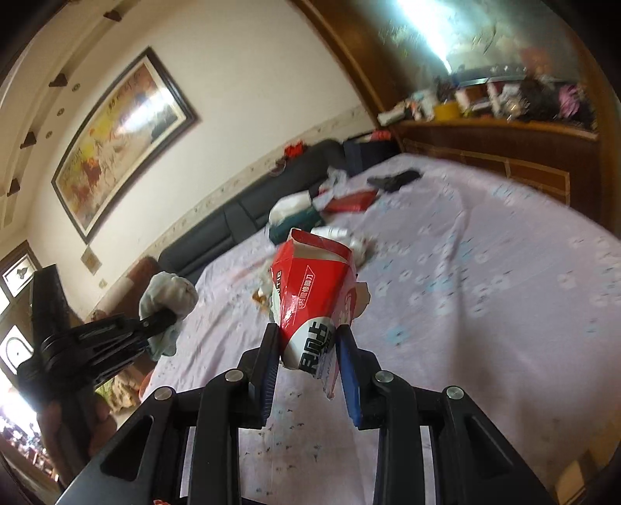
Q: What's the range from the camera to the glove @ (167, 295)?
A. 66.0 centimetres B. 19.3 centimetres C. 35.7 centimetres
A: B
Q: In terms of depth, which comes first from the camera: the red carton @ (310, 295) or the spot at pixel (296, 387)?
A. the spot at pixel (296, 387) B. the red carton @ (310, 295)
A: B
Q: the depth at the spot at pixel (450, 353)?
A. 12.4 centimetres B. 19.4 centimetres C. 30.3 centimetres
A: B
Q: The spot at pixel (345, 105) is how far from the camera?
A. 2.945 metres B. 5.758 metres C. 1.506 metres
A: C
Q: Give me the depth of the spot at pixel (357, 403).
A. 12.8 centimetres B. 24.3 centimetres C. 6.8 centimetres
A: C
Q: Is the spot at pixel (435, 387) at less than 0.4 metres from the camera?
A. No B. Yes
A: B
